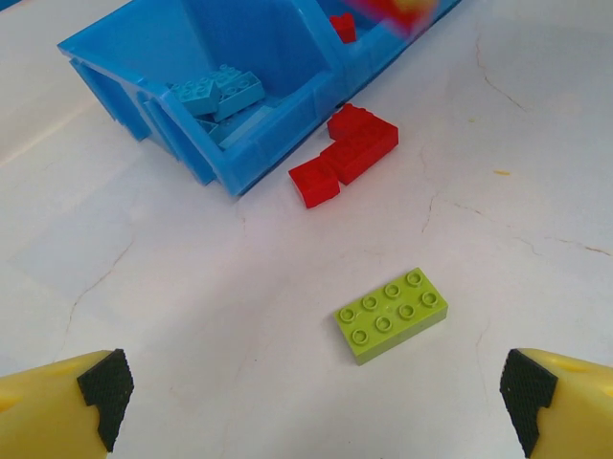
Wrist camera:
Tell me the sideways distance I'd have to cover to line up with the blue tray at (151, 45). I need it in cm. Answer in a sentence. Seen from the wrist camera, the blue tray at (151, 45) is offset from the fingertips by 18.0cm left.
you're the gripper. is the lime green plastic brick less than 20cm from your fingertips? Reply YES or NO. YES
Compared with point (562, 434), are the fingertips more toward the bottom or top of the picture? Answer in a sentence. The fingertips are closer to the top edge than point (562, 434).
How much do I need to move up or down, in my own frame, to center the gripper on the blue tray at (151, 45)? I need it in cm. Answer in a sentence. Relative to where the jaws point in the wrist view, the blue tray at (151, 45) is 7.6cm up.
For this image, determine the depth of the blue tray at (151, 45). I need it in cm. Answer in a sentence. The estimated depth of the blue tray at (151, 45) from the camera is 42.2cm.
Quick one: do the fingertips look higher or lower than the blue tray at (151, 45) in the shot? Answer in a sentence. The fingertips are lower in the shot.
